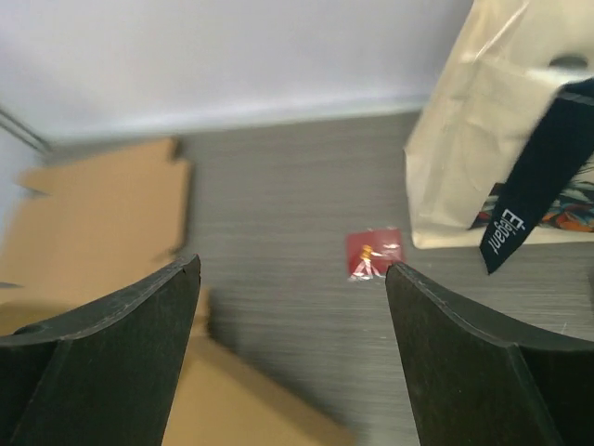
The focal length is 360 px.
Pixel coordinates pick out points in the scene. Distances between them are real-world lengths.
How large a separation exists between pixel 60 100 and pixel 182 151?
10.63 inches

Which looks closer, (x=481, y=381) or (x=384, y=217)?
(x=481, y=381)

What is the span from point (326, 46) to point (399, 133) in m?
0.158

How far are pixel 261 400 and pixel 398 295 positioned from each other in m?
0.255

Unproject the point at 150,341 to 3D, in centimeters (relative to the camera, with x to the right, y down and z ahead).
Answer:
(-4.1, 3.3, 10.2)

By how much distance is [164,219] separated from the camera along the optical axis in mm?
564

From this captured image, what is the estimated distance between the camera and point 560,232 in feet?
1.319

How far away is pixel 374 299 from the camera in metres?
0.432

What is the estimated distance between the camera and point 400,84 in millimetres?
544

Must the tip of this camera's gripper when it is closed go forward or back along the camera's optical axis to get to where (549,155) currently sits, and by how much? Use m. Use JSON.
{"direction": "forward", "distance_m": 0.088}

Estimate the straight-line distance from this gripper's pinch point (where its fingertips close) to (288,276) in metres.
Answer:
0.330

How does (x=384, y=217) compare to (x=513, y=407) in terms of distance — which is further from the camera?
(x=384, y=217)

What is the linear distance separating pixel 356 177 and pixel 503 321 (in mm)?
437

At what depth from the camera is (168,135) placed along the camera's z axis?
0.662 meters

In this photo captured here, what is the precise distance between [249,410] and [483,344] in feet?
1.025

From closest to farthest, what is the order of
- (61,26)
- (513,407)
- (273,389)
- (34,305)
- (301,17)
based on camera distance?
(513,407) → (273,389) → (301,17) → (61,26) → (34,305)

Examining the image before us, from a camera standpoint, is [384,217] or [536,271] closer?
[536,271]

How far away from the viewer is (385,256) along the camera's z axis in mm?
450

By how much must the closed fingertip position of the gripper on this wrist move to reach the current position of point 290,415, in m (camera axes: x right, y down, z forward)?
(-0.004, 0.159, 0.181)

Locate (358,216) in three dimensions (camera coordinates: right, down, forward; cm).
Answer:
(8.0, -0.9, 48.5)

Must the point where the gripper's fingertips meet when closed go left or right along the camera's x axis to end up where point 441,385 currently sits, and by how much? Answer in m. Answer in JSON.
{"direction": "right", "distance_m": 0.040}

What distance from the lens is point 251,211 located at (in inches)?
21.04

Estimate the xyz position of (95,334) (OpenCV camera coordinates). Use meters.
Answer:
(-0.042, 0.023, 0.074)

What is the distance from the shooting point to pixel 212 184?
0.577 metres

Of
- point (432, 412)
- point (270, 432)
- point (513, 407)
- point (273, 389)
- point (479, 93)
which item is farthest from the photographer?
point (273, 389)

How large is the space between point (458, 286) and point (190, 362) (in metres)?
0.303

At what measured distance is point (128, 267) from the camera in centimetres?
54.9
